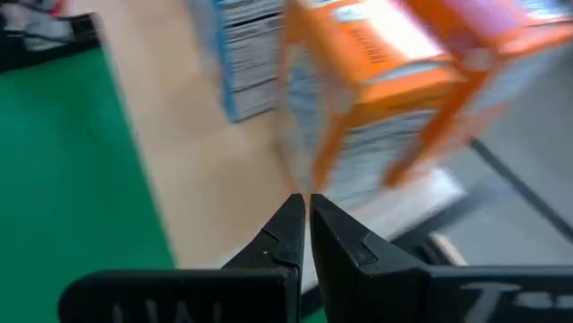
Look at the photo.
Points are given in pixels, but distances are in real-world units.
**Question:** How far would I have to move to get from the point at [151, 303] to the point at [343, 70] in a straight line? Tell me briefly.
**Answer:** Roughly 8 cm.

**Question:** The point at [440, 219] to the point at [320, 74], how far? Tell me briefly.
**Answer:** Approximately 15 cm.

**Question:** What distance separates the point at [440, 219] from the camera? Tell me briefly.
**Answer:** About 20 cm.

